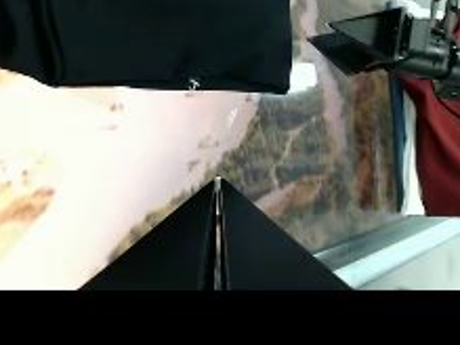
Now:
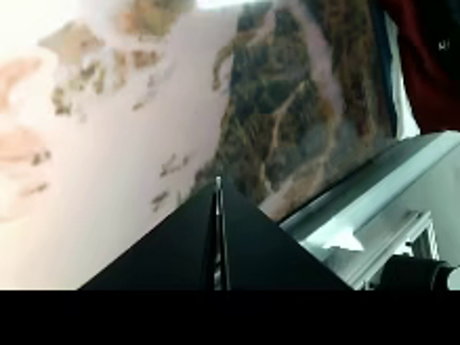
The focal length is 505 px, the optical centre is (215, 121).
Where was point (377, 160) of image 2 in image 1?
[379, 231]
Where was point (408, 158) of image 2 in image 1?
[409, 236]
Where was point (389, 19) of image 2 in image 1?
[408, 99]
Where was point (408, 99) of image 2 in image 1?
[418, 179]
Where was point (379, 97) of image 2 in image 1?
[389, 172]
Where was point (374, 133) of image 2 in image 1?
[381, 204]
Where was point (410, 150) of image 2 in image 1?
[412, 229]
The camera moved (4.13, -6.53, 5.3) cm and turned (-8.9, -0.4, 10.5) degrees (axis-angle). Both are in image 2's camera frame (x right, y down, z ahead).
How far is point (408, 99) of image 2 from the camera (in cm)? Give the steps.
Same point in image 1: (418, 179)
Lens distortion: small
Corrected for the turn = (418, 179) rotated by (8.9, 0.4, -10.5) degrees = (422, 62)
Parallax in y = 62 - 99 = -37 px
Pixels from centre = 62 - 121 = -59 px
Depth = (focal length · move down - pixels from centre · move ahead) / parallax = (505 · (-6.53) - (-59) · 5.3) / (-37) = (-3297.65 - (-312.7)) / (-37) = -2984.95 / (-37) = 80.7 cm
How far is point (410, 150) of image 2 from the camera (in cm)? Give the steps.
Same point in image 1: (412, 229)
Lens distortion: small
Corrected for the turn = (412, 229) rotated by (8.9, 0.4, -10.5) degrees = (422, 112)
Parallax in y = 112 - 150 = -38 px
Pixels from centre = 112 - 121 = -9 px
Depth = (focal length · move down - pixels from centre · move ahead) / parallax = (505 · (-6.53) - (-9) · 5.3) / (-38) = (-3297.65 - (-47.7)) / (-38) = -3249.95 / (-38) = 85.5 cm
